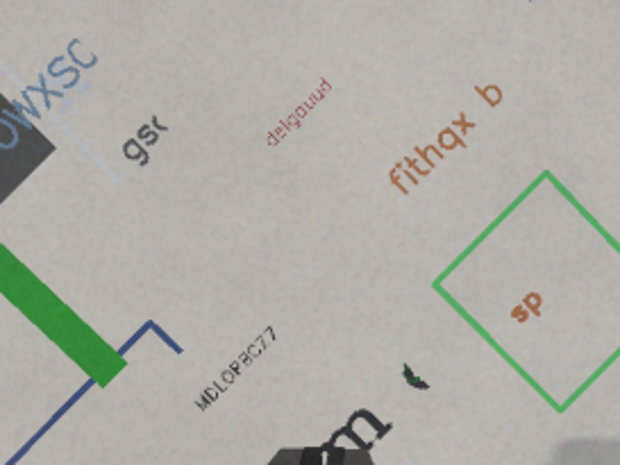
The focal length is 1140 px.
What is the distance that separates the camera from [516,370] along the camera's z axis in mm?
159

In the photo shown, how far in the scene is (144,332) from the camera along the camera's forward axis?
15.9 centimetres

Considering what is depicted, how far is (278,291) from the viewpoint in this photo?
0.159 metres

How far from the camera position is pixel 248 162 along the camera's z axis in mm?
158

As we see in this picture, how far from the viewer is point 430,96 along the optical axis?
158 mm
